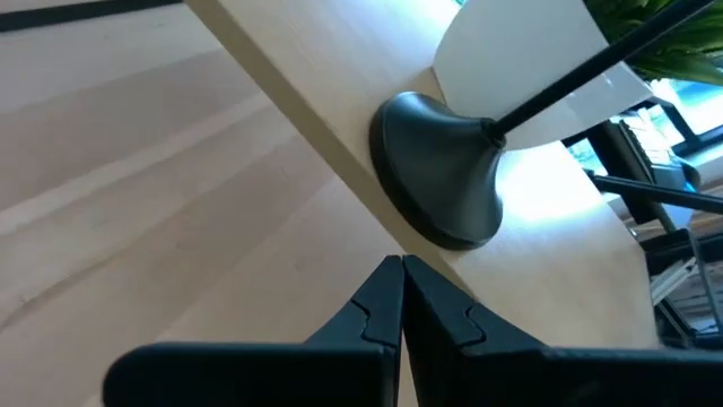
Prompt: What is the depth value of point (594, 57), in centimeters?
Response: The camera is 11.2 centimeters from point (594, 57).

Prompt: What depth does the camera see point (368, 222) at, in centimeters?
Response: 32.5 centimeters from the camera.

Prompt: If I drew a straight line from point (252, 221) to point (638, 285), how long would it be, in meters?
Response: Somewhere around 0.274 meters.

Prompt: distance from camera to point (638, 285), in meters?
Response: Maybe 0.253 meters.

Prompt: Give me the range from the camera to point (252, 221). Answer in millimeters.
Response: Maybe 255 millimeters.

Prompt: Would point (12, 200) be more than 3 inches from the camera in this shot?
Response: Yes.

